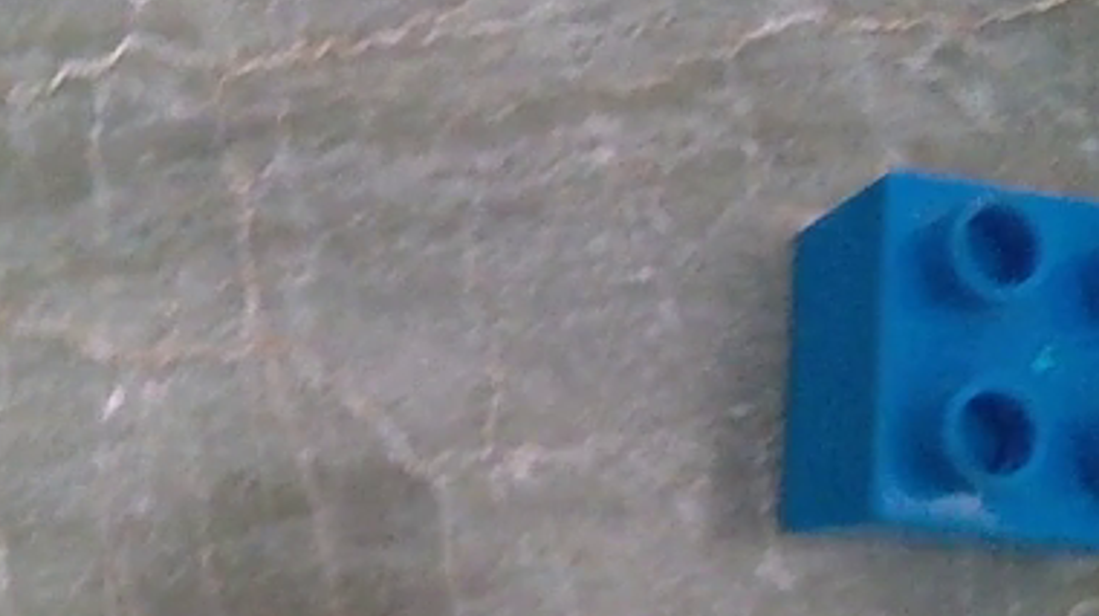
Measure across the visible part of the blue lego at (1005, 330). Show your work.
Physical span ≈ 3.0 cm
Edge pixels: (993, 542), (1014, 193)
Span in pixels = √((1014 - 993)² + (542 - 193)²) = 350 px
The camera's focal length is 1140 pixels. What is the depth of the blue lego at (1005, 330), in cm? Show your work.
Depth = focal length · physical span / span in pixels = 1140 · 3.0 / 350 = 9.8 cm
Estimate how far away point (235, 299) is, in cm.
10.8
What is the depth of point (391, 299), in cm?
11.0
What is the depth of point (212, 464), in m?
0.105
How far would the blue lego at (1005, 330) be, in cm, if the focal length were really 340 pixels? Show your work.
Depth = focal length · physical span / span in pixels = 340 · 3.0 / 350 = 2.9 cm
